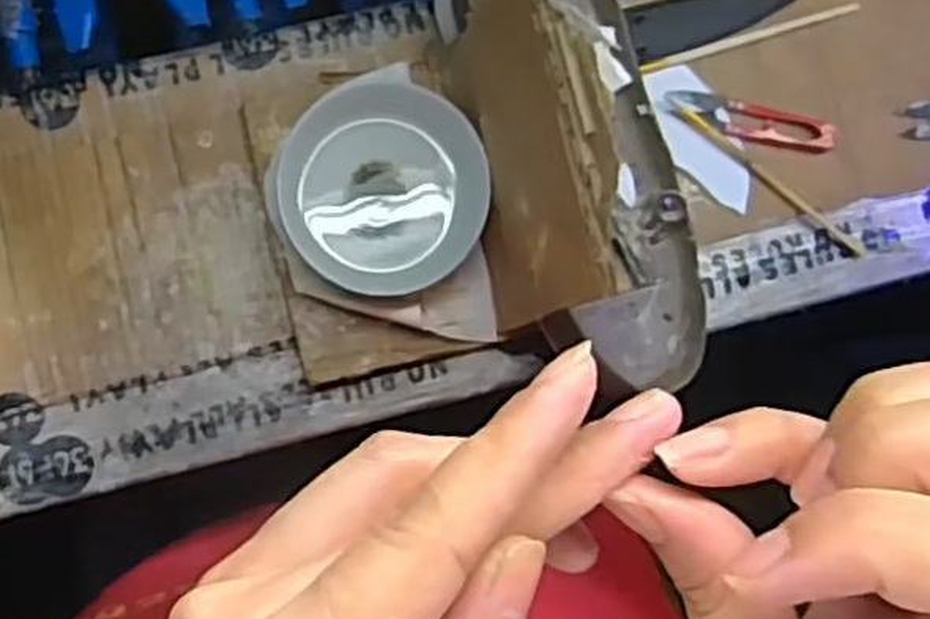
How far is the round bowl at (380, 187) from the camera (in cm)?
54.8
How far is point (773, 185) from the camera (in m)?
0.59
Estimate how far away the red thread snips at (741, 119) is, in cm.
59.6
